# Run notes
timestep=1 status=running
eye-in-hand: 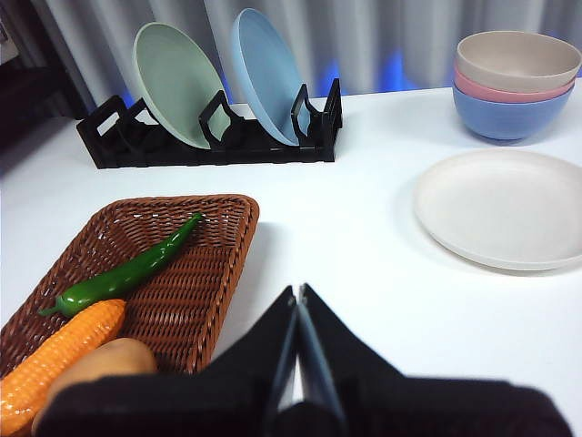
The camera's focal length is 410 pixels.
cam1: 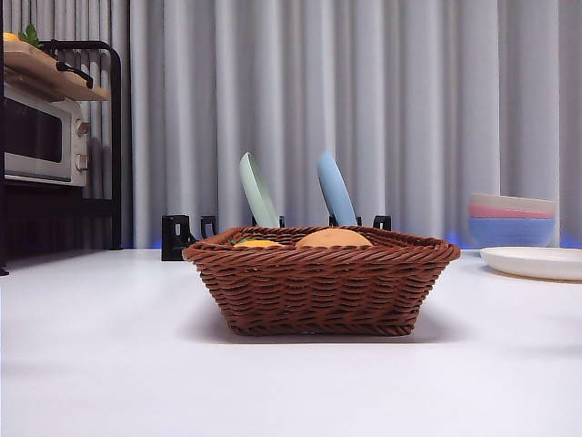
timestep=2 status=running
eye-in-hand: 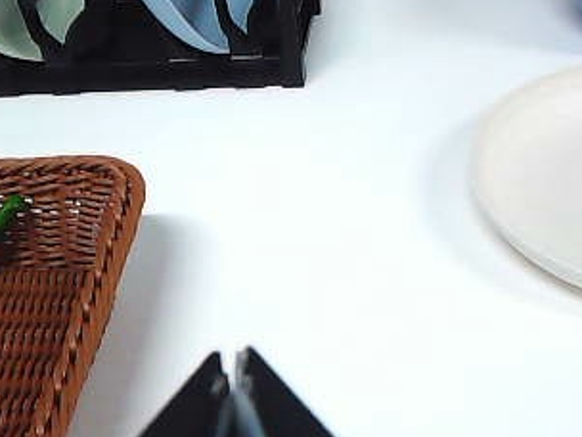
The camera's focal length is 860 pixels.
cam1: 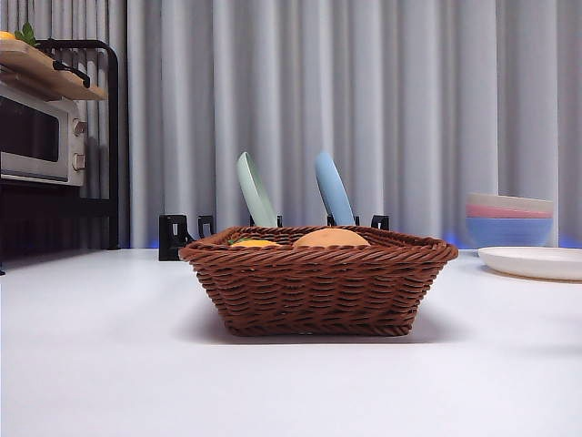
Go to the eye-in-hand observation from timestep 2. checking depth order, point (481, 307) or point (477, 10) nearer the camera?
Point (481, 307).

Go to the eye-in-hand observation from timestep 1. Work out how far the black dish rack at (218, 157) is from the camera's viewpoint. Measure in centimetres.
64.6 cm.

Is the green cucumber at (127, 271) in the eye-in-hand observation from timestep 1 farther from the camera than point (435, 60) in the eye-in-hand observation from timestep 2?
Nope.

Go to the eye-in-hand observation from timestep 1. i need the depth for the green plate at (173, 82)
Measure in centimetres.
63.8 cm.

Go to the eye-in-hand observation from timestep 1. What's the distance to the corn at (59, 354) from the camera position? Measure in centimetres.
33.0 cm.

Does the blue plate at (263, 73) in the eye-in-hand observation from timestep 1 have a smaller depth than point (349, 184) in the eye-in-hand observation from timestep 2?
Nope.

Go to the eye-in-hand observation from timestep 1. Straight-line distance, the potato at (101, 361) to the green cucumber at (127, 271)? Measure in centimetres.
12.6 cm.

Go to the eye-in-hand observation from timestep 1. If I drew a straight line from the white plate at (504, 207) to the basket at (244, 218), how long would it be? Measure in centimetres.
29.4 cm.

